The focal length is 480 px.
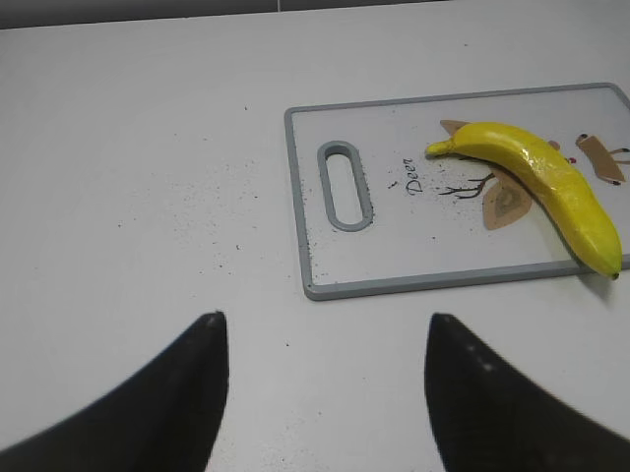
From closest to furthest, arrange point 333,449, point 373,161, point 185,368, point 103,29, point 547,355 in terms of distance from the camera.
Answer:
point 185,368 → point 333,449 → point 547,355 → point 373,161 → point 103,29

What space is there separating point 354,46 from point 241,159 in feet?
0.729

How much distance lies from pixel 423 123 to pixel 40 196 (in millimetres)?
364

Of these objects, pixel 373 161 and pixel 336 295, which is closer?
pixel 336 295

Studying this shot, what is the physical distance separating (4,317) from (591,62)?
63.2cm

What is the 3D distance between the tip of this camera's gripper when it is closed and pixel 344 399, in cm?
22.3

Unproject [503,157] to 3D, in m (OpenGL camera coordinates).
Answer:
(0.165, 0.056, -0.431)

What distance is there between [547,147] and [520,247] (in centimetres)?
9.6

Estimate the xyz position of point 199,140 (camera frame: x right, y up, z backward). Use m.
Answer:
(-0.117, 0.080, -0.477)

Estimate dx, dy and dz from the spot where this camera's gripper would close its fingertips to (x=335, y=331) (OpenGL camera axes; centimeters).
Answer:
(1.1, -4.9, -23.4)

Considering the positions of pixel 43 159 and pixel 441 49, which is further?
pixel 441 49

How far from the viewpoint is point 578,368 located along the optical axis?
33.9 centimetres

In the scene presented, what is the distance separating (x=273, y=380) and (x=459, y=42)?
0.455 meters

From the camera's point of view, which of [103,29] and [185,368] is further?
[103,29]

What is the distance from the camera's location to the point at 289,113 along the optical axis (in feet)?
1.629

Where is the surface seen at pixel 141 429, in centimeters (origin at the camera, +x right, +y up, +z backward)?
(-2.9, -3.5, -8.1)

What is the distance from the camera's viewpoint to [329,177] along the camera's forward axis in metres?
0.444

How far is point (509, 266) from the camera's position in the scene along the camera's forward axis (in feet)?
1.255

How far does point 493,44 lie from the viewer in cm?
57.9

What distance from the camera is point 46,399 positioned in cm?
32.4

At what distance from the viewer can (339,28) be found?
0.601 meters

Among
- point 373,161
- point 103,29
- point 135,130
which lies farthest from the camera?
point 103,29

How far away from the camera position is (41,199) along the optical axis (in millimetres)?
430

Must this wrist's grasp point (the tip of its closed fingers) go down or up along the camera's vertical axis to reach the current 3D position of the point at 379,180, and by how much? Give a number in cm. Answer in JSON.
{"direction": "up", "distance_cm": 6.9}

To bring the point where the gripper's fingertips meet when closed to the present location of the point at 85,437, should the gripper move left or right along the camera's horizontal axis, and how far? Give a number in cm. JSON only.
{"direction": "left", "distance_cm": 3.4}

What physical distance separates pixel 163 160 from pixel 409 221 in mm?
236

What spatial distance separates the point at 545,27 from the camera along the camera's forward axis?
1.983ft
